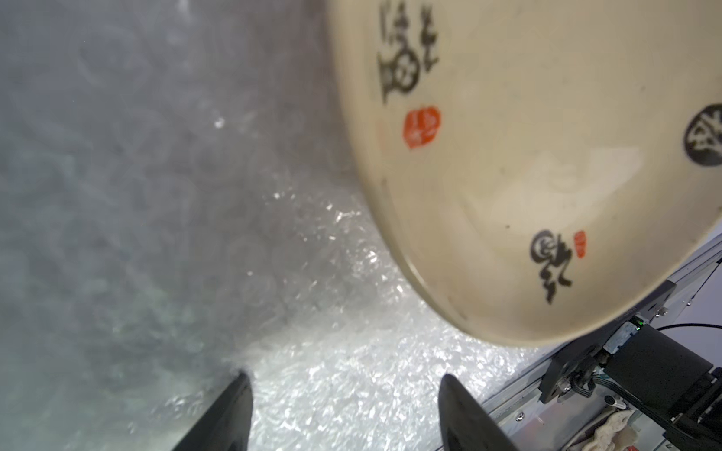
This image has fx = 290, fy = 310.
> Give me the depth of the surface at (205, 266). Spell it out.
Seventy-two millimetres
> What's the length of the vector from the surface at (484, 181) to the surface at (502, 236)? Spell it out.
Eighteen millimetres
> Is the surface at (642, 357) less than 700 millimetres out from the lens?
Yes
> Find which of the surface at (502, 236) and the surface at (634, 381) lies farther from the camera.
The surface at (634, 381)
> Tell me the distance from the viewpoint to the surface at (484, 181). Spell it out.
Eighty-seven millimetres
